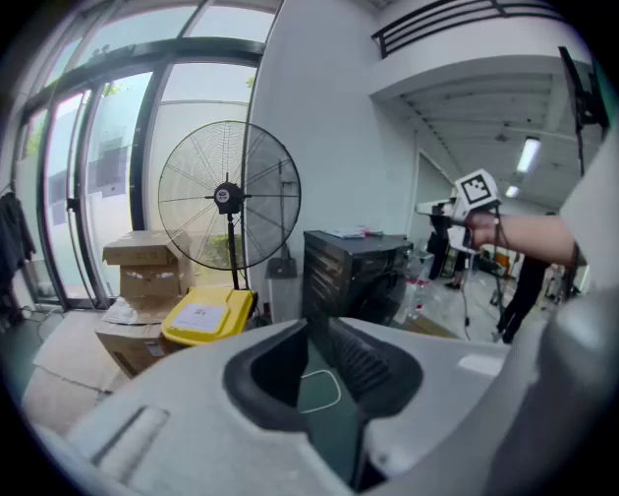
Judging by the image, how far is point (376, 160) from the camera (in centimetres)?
150.7

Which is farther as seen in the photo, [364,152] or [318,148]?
[364,152]

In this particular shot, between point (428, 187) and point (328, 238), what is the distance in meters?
3.15

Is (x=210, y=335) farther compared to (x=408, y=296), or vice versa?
(x=408, y=296)

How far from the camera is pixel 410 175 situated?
1949mm

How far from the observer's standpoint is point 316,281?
83.0 centimetres

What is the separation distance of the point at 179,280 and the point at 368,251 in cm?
109.8

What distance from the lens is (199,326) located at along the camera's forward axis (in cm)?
45.0

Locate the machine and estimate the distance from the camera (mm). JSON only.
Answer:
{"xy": [352, 269], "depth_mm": 584}

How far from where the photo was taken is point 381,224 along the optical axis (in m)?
1.90

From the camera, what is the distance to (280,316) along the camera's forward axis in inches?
43.33

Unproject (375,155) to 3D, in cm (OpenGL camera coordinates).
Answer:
(77.3, 107.8, -147.4)

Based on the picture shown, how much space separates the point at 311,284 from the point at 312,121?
4.289ft

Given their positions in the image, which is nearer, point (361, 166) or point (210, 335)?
point (210, 335)

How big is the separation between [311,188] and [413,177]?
1.97 metres

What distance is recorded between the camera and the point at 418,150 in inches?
72.78

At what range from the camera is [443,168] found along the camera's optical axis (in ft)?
7.92

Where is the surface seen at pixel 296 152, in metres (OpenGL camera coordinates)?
(-0.110, 0.772, -1.064)
